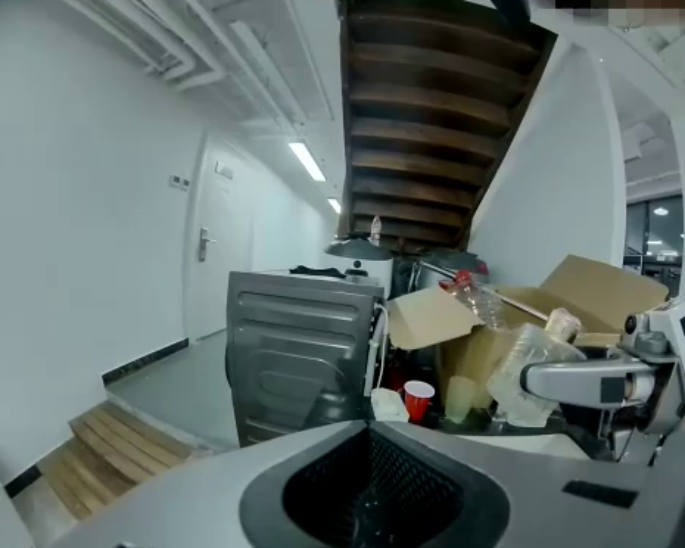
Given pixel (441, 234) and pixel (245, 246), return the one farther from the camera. When pixel (441, 234) and pixel (245, 246) are compared by camera distance, the farther is pixel (245, 246).
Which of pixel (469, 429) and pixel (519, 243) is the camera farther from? Between pixel (469, 429) and pixel (519, 243), the object deeper in the scene is pixel (519, 243).
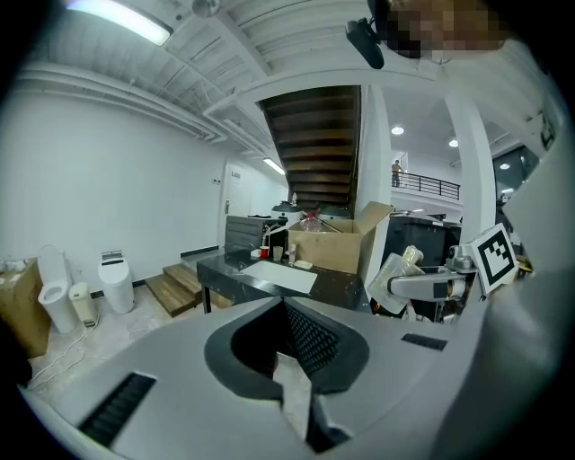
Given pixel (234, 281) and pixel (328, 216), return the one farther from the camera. When pixel (234, 281) and pixel (328, 216) are compared by camera distance, the farther is pixel (328, 216).
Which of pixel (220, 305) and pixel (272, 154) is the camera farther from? Between pixel (220, 305) and pixel (272, 154), the object deeper in the scene is pixel (272, 154).
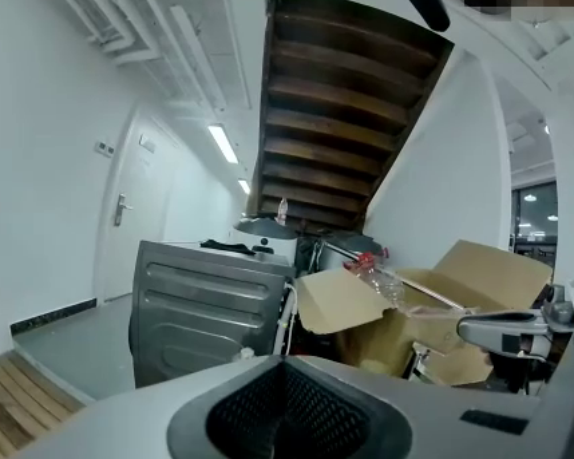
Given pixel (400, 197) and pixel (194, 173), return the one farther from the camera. When pixel (400, 197) and pixel (194, 173) are compared by camera distance, the farther is pixel (194, 173).
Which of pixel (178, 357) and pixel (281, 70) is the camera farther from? Between pixel (178, 357) and pixel (281, 70), the object deeper in the scene is pixel (281, 70).
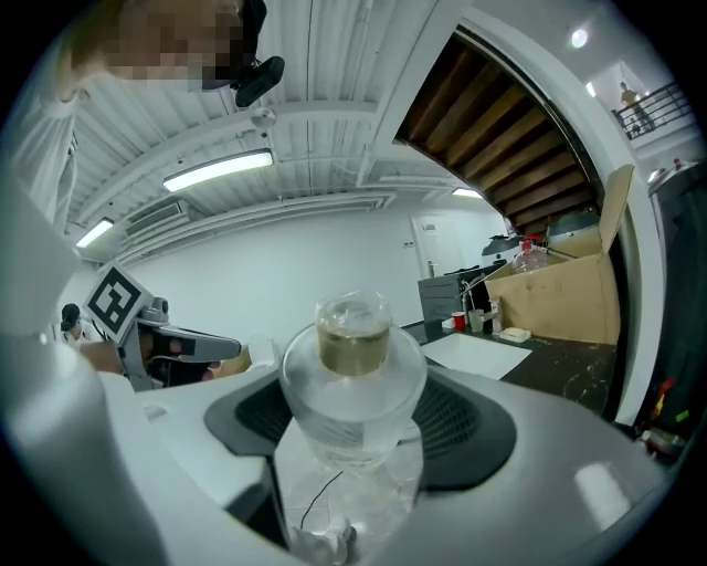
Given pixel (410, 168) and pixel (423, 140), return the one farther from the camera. When pixel (410, 168) and pixel (423, 140) are compared by camera distance, the farther is pixel (410, 168).
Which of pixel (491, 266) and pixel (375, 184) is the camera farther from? Between pixel (491, 266) and pixel (375, 184), the object deeper in the scene is pixel (375, 184).
